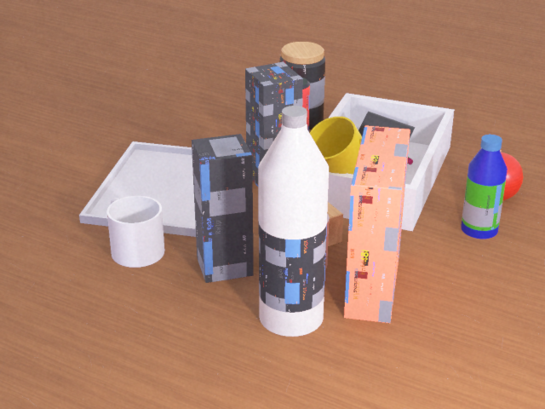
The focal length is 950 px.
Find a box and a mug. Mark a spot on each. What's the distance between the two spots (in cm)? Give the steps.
Box: at (375, 223), depth ≈ 120.9 cm
Mug: at (135, 237), depth ≈ 137.2 cm
Gap across the image ≈ 33.1 cm
Depth gap = 137.2 − 120.9 = 16.3 cm
Distance = √(gap across the image² + depth gap²) = √(33.1² + 16.3²) = 36.9 cm
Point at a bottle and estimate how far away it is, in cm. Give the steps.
Pixel: (292, 229)
Edge pixels: (259, 221), (326, 221)
Size in pixels = 326 − 259 = 67 px
Real size ≈ 8.5 cm
Distance = focal length × real size ÷ size in pixels = 950 × 8.5 ÷ 67 = 120.5 cm
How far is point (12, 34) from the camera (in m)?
2.194
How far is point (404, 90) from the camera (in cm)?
193.2
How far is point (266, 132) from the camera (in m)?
1.522
